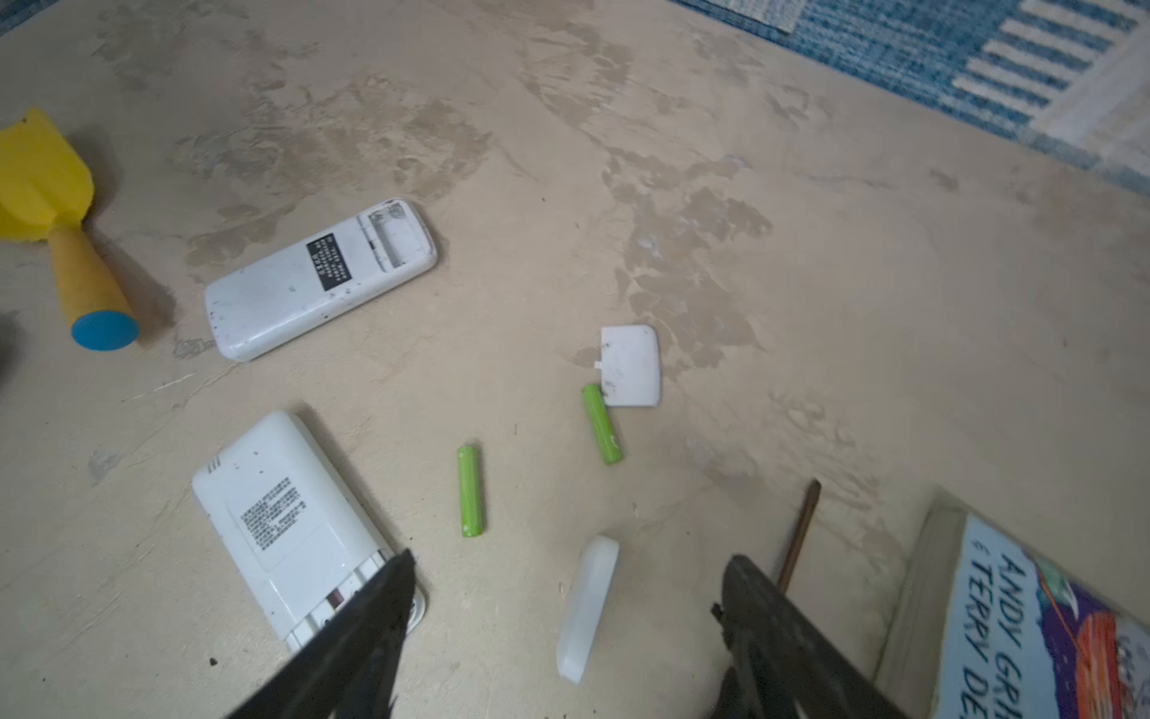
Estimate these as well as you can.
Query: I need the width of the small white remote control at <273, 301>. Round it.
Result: Approximately 0.05 metres.
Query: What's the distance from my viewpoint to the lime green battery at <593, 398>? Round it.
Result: 0.23 metres.
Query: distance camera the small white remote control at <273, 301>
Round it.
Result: Approximately 0.24 metres.
